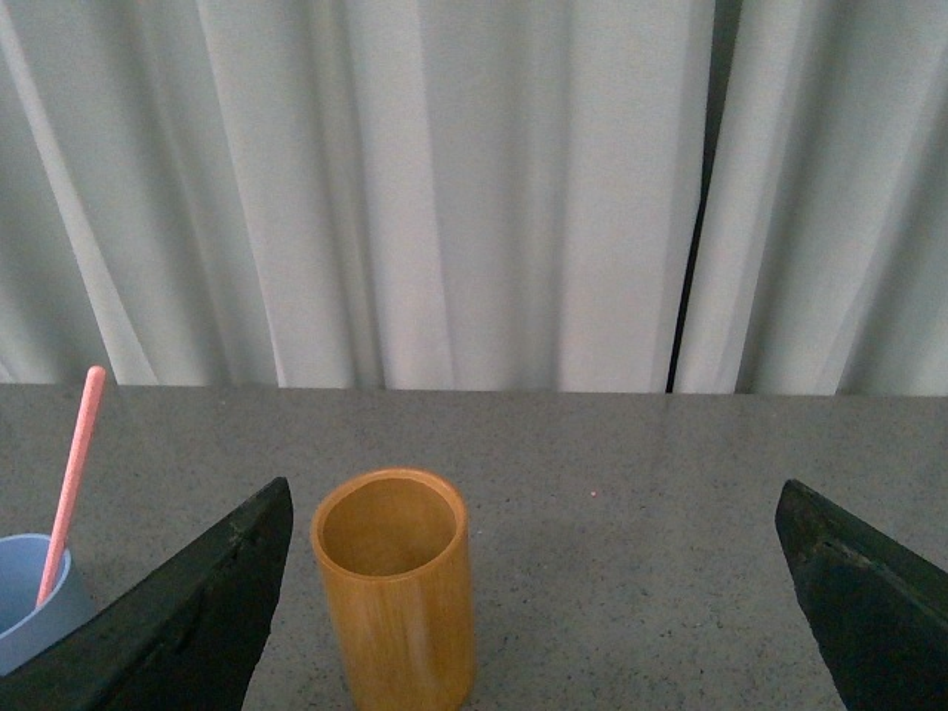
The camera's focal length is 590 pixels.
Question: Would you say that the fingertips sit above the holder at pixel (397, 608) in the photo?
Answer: Yes.

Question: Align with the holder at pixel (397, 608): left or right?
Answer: With respect to the fingers, the holder at pixel (397, 608) is located on the left.

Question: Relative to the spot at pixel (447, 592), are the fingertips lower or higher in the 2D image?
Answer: The fingertips are higher in the 2D image.

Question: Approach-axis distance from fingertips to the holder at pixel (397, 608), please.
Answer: To be level with the holder at pixel (397, 608), the gripper must still advance 10.9 centimeters.

